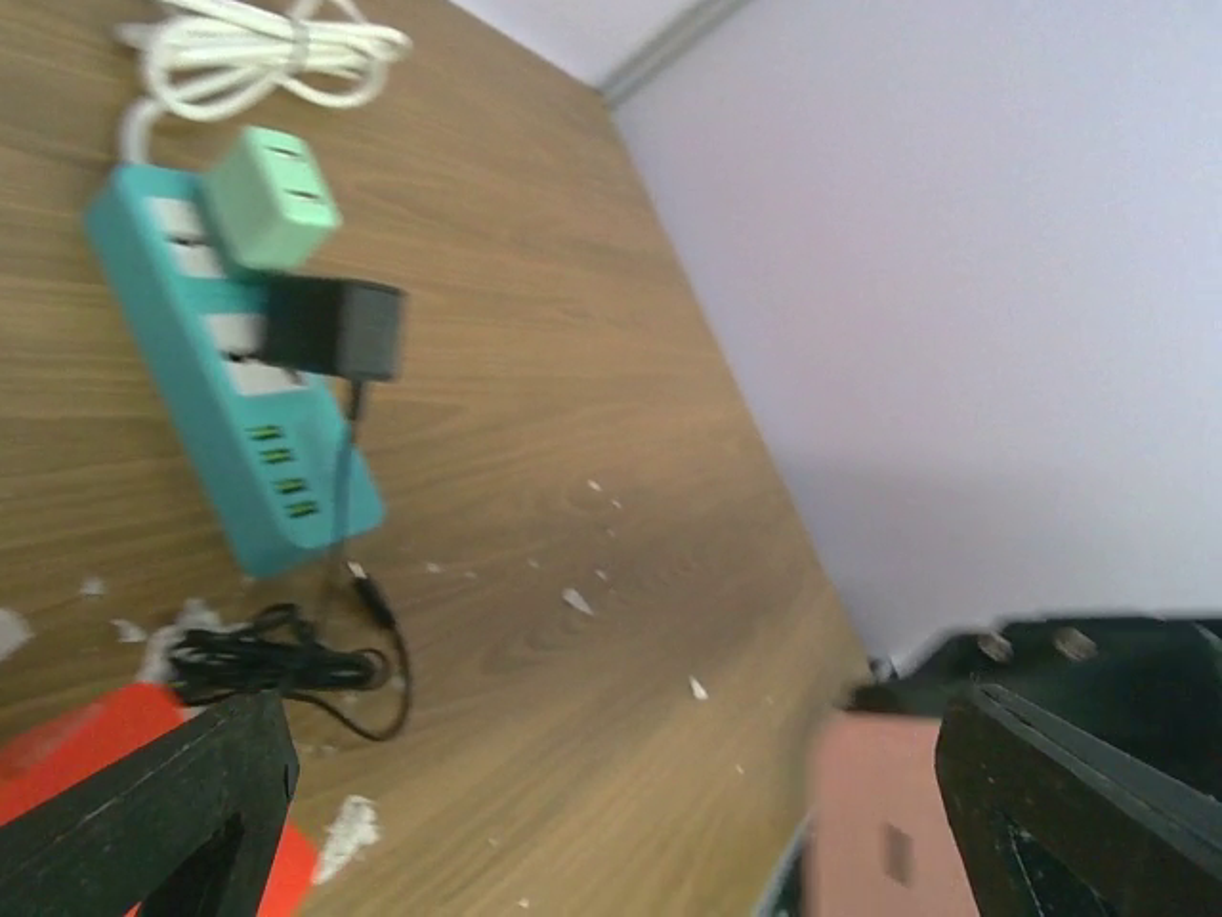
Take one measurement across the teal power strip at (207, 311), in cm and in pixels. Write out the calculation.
True size ~ 15.9 cm
Endpoints: (140, 165), (320, 553)
Size in pixels = sqrt((320 - 140)**2 + (553 - 165)**2) = 428 px
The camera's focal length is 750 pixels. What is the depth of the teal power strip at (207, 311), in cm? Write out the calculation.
Distance = focal length * true size / size in pixels = 750 * 15.9 / 428 = 27.9 cm
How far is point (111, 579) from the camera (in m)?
0.240
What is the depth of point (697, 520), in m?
0.593
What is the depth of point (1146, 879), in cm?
6.7
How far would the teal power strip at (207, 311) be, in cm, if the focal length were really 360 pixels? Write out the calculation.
Distance = focal length * true size / size in pixels = 360 * 15.9 / 428 = 13.4 cm
